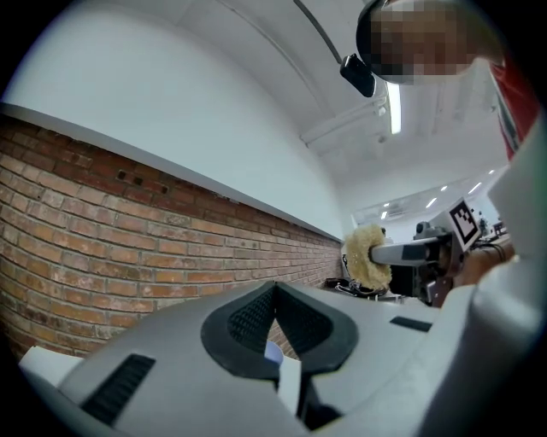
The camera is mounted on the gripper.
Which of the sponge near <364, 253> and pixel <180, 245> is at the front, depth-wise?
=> The sponge near <364, 253>.
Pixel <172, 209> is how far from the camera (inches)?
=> Approx. 18.8in.
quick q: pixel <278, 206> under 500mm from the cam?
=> Nope.
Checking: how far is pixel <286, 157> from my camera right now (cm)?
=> Approx. 118.3cm.
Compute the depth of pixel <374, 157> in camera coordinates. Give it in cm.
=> Approx. 244.0cm.
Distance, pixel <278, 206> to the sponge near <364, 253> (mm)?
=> Approx. 724mm.
